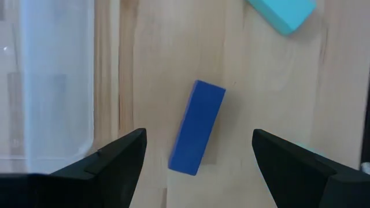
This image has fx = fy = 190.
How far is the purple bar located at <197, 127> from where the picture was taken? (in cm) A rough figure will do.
Approx. 15 centimeters
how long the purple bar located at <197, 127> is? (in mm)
Approx. 77 millimeters
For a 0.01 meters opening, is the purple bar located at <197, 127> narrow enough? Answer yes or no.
No
